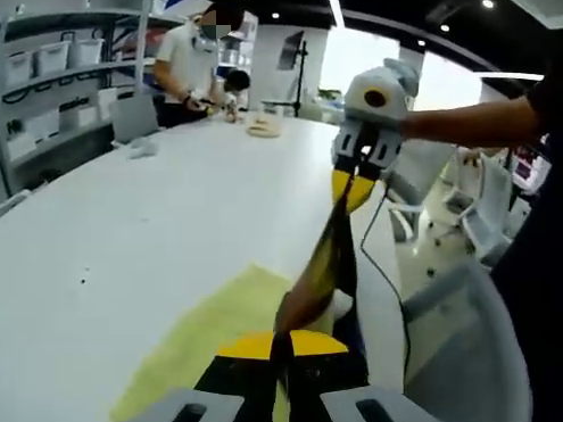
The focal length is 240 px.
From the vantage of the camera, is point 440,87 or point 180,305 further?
point 440,87

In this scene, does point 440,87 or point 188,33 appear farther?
point 440,87

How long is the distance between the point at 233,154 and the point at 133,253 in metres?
0.65

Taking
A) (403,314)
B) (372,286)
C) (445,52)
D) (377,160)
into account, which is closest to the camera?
(377,160)

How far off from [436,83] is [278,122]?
5000 mm

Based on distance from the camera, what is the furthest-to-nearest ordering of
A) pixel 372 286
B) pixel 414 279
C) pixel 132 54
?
pixel 132 54
pixel 414 279
pixel 372 286

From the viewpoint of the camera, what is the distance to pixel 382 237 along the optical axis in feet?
1.97

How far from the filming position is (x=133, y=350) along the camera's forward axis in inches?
10.09

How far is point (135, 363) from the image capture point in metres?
0.24

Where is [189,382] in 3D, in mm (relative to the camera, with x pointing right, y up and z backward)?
(-117, -217, -233)

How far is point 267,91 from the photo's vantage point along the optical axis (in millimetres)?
4949

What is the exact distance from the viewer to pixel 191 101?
1262 millimetres

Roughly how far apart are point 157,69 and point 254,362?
1.67 metres

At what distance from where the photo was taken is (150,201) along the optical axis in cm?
59.3

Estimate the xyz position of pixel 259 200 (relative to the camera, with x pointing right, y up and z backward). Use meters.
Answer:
(-0.060, 0.029, -0.671)

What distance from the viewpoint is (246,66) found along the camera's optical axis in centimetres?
403.7

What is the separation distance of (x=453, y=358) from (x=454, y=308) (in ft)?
0.30

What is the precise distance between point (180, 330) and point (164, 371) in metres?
0.07

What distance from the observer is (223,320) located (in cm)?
33.7

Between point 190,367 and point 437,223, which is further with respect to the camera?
point 437,223

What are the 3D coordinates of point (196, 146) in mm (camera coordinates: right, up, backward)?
(-385, 297, -1023)

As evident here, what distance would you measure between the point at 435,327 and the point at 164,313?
46.2 centimetres

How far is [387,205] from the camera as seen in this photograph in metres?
0.77
